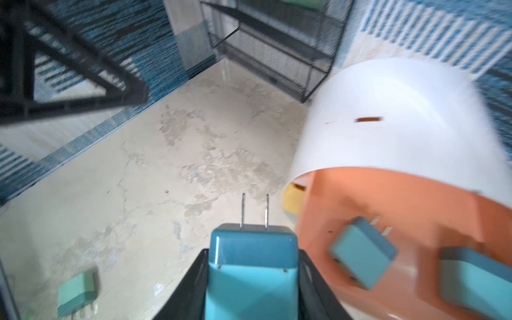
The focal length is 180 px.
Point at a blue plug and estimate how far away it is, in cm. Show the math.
Position in the image: (363, 254)
Opposite edges: (344, 273), (380, 233)
Apparent span = √((380 − 344)² + (273 − 233)²) = 54 px
True span ≈ 4.9 cm
Depth = focal length × true span / apparent span = 180 × 4.9 / 54 = 16.3 cm
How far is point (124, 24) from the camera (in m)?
0.44
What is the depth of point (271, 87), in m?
0.58
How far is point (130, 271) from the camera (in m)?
0.33
